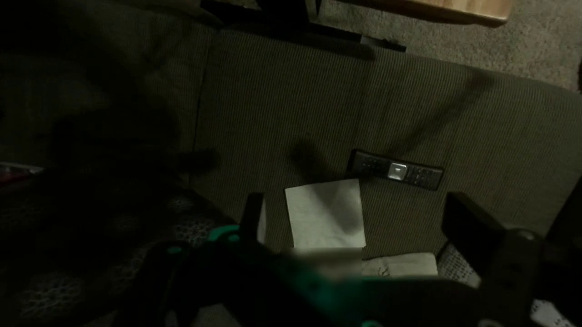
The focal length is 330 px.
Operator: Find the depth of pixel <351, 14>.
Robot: around 1.058 m
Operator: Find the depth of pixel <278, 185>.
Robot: around 0.750 m
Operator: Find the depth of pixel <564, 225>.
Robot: around 0.695 m
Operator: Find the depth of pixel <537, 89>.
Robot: around 0.651 m
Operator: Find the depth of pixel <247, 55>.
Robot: around 0.705 m
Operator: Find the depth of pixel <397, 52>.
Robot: around 0.684 m
